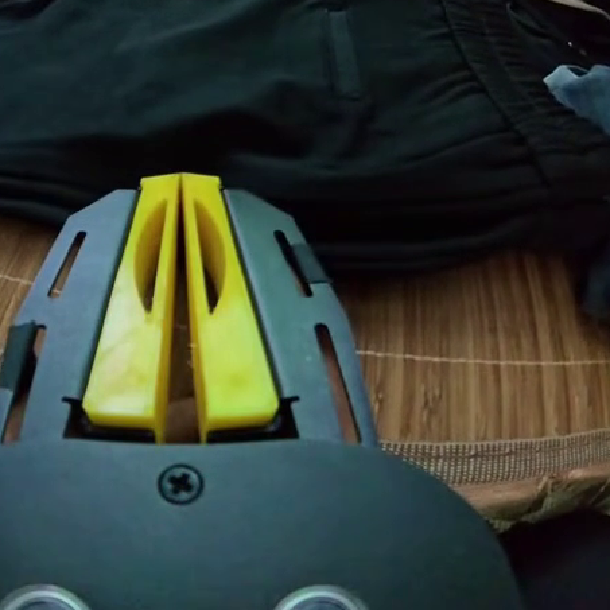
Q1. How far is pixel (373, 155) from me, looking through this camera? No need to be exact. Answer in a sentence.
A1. The distance between the lens and pixel (373, 155) is 18 centimeters.

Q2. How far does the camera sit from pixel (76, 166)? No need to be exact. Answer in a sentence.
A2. Seen from the camera, pixel (76, 166) lies at a depth of 15 centimeters.

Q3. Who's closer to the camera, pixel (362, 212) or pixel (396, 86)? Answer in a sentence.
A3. Looking at pixel (362, 212) and pixel (396, 86), the camera sits closer to pixel (362, 212).

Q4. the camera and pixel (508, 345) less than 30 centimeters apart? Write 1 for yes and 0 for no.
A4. 1

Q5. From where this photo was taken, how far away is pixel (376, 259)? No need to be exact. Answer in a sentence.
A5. The camera is separated from pixel (376, 259) by 16 centimeters.

